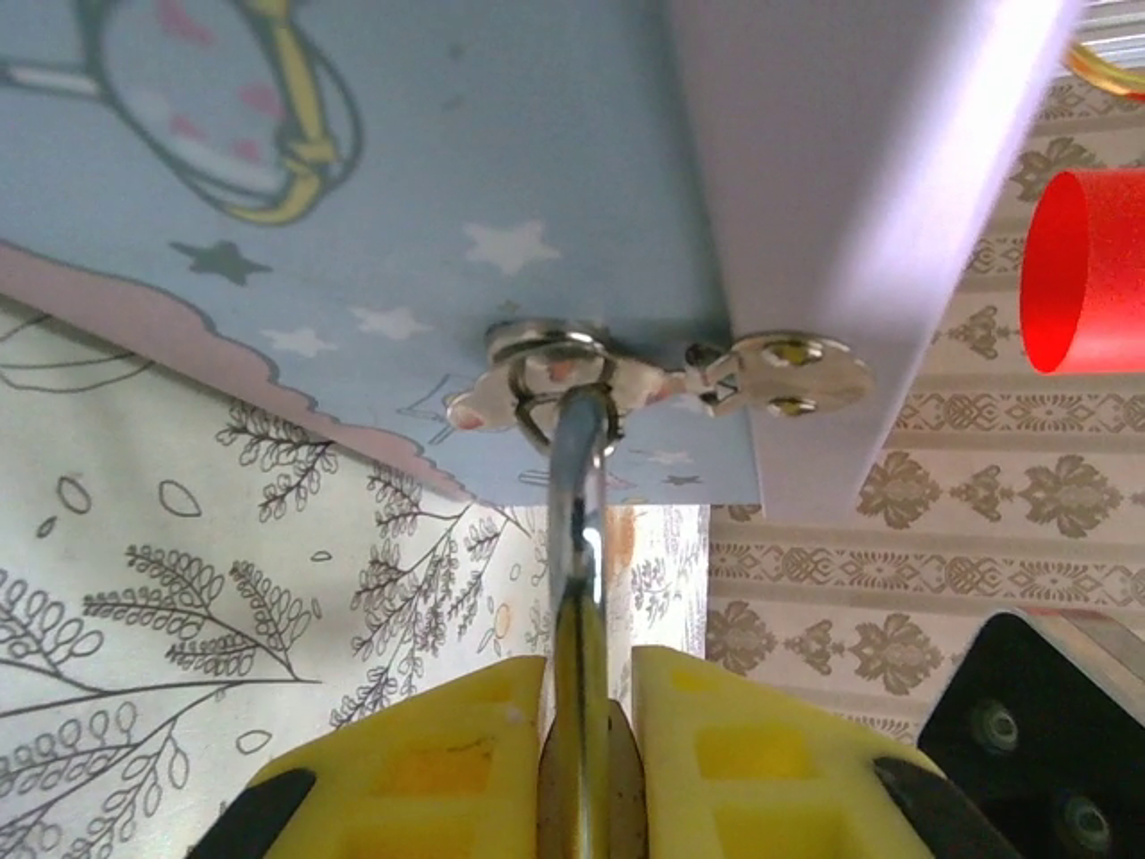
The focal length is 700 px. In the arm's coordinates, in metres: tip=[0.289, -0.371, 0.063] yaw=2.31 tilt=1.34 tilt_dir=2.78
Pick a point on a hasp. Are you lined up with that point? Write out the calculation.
Hasp: at (557, 367)
Where the gripper would land if it went straight down: (303, 660)
Error right in the image ≈ -0.024 m (as if seen from straight overhead; perspective puts the point's pixel right of the landing spot)
Error up in the image ≈ 0.041 m
Image right, in the arm's axes = (cos(yaw), sin(yaw)) = (cos(2.31), sin(2.31)) = (-0.674, 0.739)
Image up, in the arm's axes = (-sin(yaw), cos(yaw)) = (-0.739, -0.674)
Move = error right × image right + error up × image up = -0.024 × (-0.674, 0.739) + 0.041 × (-0.739, -0.674) = (-0.014, -0.045) m
New position = tip + move = (0.289, -0.371) + (-0.014, -0.045) = (0.275, -0.416) m
Length of the move = √((-0.014)² + (-0.045)²) = 0.047 m
Lined up (within 0.02 m)? 0.047 ≥ 0.02, so no
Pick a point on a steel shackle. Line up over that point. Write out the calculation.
Steel shackle: at (576, 473)
Where the gripper would land if it went straight down: (303, 660)
Error right in the image ≈ -0.024 m (as if seen from straight overhead; perspective puts the point's pixel right of the landing spot)
Error up in the image ≈ 0.030 m
Image right, in the arm's axes = (cos(yaw), sin(yaw)) = (cos(2.31), sin(2.31)) = (-0.674, 0.739)
Image up, in the arm's axes = (-sin(yaw), cos(yaw)) = (-0.739, -0.674)
Move = error right × image right + error up × image up = -0.024 × (-0.674, 0.739) + 0.030 × (-0.739, -0.674) = (-0.006, -0.038) m
New position = tip + move = (0.289, -0.371) + (-0.006, -0.038) = (0.283, -0.409) m
Length of the move = √((-0.006)² + (-0.038)²) = 0.038 m
Lined up before moving (within 0.02 m)? 0.038 ≥ 0.02, so no
